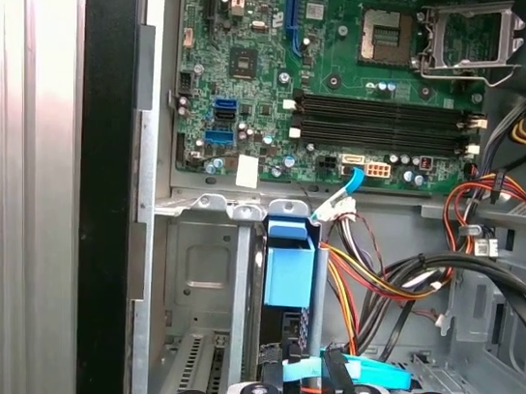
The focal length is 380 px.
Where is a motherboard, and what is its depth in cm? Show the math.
Location: (301, 84)
Opposite edges: (177, 81), (483, 91)
Apparent span = sqrt((483 - 177)^2 + (91 - 81)^2) = 306 px
True span: about 25.1 cm
Depth = focal length * true span / apparent span = 380 * 25.1 / 306 = 31.2 cm
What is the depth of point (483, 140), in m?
0.327
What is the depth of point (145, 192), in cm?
15.7
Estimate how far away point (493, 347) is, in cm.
34.6
